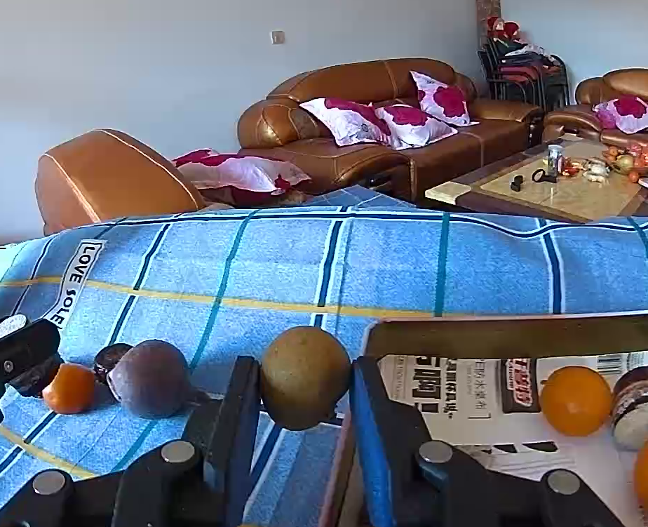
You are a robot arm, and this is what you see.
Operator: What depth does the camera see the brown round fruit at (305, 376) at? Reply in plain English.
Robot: The distance between the lens and the brown round fruit at (305, 376) is 11.0 cm.
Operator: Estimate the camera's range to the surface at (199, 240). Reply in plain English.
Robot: The surface at (199, 240) lies at roughly 34.7 cm from the camera.
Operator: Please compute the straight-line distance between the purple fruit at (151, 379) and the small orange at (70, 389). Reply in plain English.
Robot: The purple fruit at (151, 379) and the small orange at (70, 389) are 7.1 cm apart.
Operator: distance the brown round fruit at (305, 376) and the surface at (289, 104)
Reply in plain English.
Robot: The direct distance between the brown round fruit at (305, 376) and the surface at (289, 104) works out to 243.3 cm.
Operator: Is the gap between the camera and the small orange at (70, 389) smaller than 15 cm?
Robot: Nope
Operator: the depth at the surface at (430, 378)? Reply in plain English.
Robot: In this image, the depth of the surface at (430, 378) is roughly 23.6 cm.
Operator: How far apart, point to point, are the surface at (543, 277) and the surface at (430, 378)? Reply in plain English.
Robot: Between the surface at (543, 277) and the surface at (430, 378), the distance is 10.1 cm.
